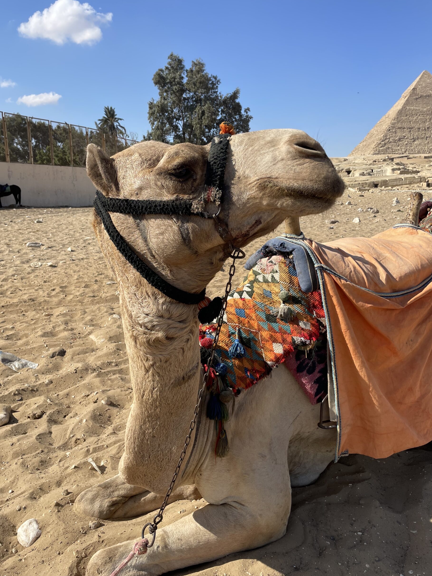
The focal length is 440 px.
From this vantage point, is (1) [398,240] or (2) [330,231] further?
(2) [330,231]

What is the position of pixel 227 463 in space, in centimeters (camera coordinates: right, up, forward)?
(6, -86, 218)

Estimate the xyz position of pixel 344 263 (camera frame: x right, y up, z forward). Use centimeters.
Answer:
(74, 14, 256)

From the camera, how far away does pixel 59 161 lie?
25.7 metres

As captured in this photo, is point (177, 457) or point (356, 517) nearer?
point (177, 457)

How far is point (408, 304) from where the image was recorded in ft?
8.63

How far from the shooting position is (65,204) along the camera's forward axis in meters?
25.6

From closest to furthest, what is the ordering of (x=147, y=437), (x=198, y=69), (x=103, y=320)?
(x=147, y=437), (x=103, y=320), (x=198, y=69)

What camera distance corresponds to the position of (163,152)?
1.67 m

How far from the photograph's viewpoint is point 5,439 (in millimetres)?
3161

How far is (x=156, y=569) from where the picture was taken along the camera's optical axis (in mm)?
2134

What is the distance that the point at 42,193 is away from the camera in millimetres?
24662

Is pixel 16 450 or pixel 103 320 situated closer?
pixel 16 450

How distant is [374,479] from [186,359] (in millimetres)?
1711

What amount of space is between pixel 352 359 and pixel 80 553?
175cm

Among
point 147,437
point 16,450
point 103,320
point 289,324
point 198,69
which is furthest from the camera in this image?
point 198,69

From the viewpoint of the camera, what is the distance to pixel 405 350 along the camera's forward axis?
261 centimetres

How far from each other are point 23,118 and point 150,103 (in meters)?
18.0

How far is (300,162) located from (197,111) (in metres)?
37.9

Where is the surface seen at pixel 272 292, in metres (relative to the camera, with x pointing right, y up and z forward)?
(0.32, -0.02, 2.56)

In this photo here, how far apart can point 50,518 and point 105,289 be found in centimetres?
433

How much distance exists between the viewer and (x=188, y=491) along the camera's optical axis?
258cm

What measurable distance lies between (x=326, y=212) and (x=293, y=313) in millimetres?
848
